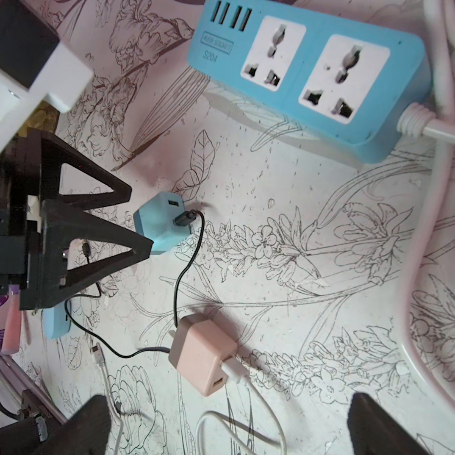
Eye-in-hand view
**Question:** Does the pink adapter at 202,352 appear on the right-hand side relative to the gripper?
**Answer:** No.

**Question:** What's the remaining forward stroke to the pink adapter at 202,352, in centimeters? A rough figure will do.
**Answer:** 9

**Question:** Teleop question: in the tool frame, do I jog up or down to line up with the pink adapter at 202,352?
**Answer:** down

